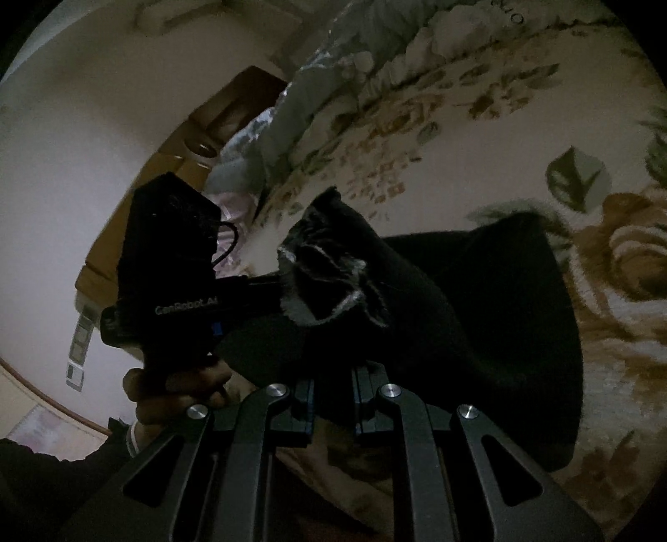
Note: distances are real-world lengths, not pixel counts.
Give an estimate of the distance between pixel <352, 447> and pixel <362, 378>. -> 11.5 cm
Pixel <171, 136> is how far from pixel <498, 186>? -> 144.9 cm
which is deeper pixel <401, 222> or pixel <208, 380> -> pixel <401, 222>
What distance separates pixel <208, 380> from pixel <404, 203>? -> 23.9 cm
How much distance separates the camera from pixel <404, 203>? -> 25.3 cm
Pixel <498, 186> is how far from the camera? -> 16.4 cm
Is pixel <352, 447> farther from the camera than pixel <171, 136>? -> no
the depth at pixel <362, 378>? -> 9.0 cm
